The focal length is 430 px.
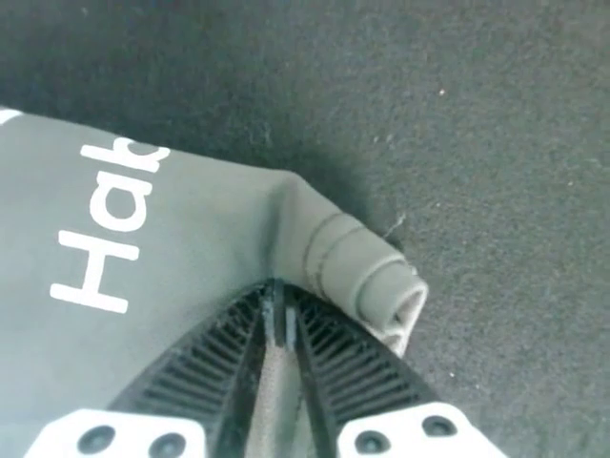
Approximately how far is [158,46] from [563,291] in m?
0.155

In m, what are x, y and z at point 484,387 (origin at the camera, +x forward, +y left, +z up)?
(0.148, -0.056, -0.054)

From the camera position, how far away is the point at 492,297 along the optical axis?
0.145m

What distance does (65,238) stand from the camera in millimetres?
131

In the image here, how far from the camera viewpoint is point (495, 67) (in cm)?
13.9

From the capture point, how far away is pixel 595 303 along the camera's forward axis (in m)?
0.146

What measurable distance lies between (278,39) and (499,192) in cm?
8.7

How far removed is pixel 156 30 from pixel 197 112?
28 millimetres

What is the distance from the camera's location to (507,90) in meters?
0.139

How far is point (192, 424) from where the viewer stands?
0.254 feet

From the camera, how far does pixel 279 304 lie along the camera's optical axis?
0.413 ft

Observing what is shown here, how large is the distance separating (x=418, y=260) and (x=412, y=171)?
30 mm

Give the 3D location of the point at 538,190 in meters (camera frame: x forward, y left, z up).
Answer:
(0.142, -0.072, 0.013)

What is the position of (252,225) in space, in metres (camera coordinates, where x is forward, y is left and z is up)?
(0.131, 0.021, 0.001)

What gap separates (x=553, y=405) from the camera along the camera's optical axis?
0.148 m

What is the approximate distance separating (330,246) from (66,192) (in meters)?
0.081

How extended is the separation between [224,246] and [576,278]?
117 mm

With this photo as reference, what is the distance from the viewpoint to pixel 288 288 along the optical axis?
0.129 meters
